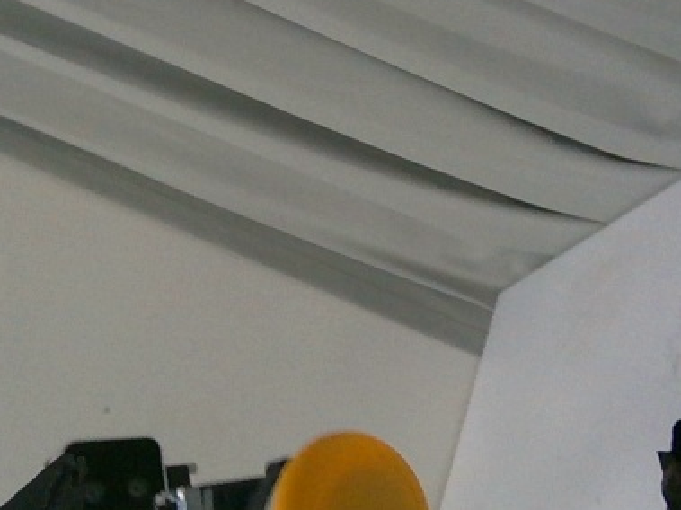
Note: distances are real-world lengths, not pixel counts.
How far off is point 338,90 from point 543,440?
37.9 cm

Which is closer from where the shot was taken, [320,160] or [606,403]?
[606,403]

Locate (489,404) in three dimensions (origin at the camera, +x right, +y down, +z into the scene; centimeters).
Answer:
(17.2, 17.5, 83.7)

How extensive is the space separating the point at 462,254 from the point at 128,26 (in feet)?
1.44

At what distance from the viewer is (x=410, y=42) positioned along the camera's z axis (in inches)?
21.46

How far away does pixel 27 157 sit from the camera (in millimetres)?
828

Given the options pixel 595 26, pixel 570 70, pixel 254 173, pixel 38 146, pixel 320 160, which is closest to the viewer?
pixel 595 26

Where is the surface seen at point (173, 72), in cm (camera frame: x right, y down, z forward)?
(-14.9, -16.2, 63.9)

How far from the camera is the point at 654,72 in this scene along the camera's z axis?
524mm

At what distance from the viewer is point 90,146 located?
31.25 inches

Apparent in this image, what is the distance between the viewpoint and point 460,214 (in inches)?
29.80

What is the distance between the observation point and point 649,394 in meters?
0.57

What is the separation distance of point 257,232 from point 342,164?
0.20 m

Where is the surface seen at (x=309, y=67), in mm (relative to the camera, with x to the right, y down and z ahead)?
(-26, -152, 592)

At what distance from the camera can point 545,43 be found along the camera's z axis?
0.52 m

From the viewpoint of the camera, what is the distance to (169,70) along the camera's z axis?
2.090 ft

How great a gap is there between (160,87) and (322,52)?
17.6 cm

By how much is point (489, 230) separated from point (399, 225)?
97 mm

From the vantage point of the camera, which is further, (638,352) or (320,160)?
(320,160)

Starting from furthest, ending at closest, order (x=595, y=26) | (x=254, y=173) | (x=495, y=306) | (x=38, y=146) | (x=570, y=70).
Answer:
(x=495, y=306) → (x=38, y=146) → (x=254, y=173) → (x=570, y=70) → (x=595, y=26)

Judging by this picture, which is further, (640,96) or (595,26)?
(640,96)

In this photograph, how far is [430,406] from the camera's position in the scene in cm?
87.9

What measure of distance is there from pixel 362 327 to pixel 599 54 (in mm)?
455
